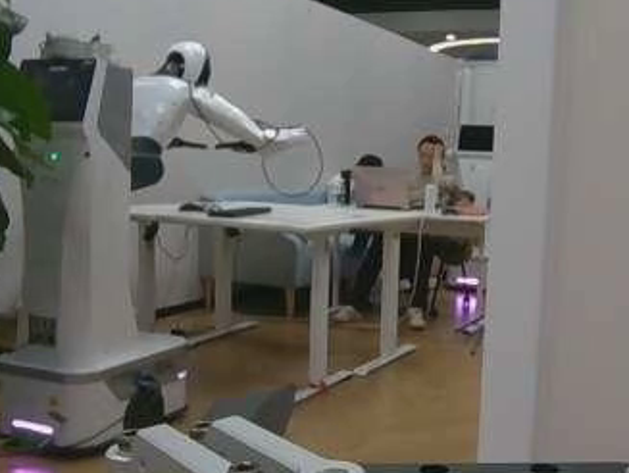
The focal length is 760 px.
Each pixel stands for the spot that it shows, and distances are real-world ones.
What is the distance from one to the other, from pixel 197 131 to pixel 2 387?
1.270m

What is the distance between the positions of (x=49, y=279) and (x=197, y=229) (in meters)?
2.092

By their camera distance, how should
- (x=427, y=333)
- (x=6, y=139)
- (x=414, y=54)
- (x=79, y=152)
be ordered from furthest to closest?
(x=414, y=54)
(x=427, y=333)
(x=79, y=152)
(x=6, y=139)

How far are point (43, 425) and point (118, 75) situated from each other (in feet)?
3.712

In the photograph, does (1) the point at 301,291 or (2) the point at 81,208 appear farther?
(1) the point at 301,291

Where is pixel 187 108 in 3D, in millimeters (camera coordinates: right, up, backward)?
(-457, 473, -2874)

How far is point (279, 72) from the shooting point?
17.137 feet

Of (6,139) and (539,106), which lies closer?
(539,106)

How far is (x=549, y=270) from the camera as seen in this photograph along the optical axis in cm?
67.8

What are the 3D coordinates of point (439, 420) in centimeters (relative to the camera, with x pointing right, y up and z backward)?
(48.5, -71.2, -292.0)

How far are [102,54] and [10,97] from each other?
46.9 centimetres

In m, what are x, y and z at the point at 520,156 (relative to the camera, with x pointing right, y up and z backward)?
(0.186, 0.073, -0.670)

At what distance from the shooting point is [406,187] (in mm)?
4268

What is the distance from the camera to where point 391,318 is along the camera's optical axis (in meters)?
3.703

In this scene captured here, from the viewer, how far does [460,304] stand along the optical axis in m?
4.995

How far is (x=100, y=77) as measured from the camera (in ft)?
8.128

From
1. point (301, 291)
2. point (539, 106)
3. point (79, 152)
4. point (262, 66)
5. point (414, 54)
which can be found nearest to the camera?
point (539, 106)

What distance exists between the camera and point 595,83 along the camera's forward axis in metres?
0.643

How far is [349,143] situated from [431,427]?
3409 mm

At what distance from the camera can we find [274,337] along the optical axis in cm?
410.0

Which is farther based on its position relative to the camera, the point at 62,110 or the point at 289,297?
the point at 289,297

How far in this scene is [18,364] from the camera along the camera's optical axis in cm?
254.7

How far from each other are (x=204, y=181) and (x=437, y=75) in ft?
9.969
